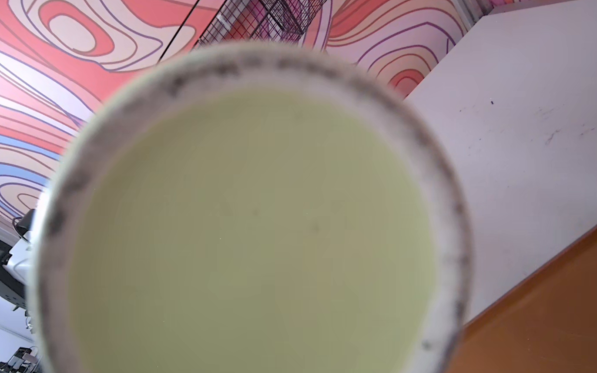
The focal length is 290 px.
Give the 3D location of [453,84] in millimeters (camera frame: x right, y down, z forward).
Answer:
(268, -167, 603)

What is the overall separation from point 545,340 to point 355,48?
0.57m

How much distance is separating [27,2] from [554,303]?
84.2cm

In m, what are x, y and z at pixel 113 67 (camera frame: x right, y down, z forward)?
(-0.373, -0.226, 0.546)

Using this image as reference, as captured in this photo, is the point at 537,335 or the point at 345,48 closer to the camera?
the point at 537,335

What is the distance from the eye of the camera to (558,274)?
313mm

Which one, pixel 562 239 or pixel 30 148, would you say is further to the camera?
pixel 30 148

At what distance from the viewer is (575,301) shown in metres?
0.29

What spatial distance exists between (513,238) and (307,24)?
487 millimetres

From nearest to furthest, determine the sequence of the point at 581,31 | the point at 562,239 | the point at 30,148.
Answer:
the point at 562,239
the point at 581,31
the point at 30,148

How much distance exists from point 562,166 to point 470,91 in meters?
0.22

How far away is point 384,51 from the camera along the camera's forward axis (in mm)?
704

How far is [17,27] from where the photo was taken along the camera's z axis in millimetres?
477

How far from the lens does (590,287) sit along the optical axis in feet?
0.96

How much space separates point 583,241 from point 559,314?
0.07m

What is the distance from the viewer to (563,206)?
1.161ft

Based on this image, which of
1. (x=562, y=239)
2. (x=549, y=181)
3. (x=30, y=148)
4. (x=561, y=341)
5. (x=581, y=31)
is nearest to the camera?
(x=561, y=341)

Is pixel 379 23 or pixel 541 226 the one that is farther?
pixel 379 23

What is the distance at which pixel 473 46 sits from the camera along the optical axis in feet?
2.08

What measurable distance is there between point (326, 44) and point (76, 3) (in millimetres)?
489

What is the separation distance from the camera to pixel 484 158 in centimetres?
45.3

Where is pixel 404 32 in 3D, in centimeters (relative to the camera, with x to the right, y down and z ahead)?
(21.4, -30.4, 70.4)

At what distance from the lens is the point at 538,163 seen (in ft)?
1.32
